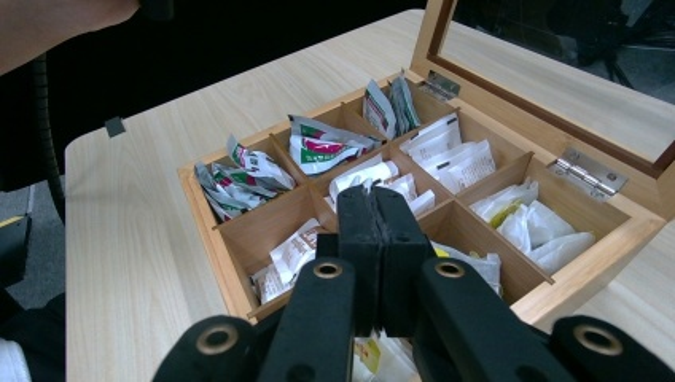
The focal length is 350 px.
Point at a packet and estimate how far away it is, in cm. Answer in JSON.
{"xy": [323, 145], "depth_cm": 27.9}
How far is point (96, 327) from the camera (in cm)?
27.2
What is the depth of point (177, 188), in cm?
37.0
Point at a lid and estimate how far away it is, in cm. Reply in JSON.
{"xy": [612, 120], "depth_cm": 35.9}
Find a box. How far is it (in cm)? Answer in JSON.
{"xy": [546, 150], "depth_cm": 23.7}
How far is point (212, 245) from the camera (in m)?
0.218
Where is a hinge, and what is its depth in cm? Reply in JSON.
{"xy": [586, 172], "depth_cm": 22.0}
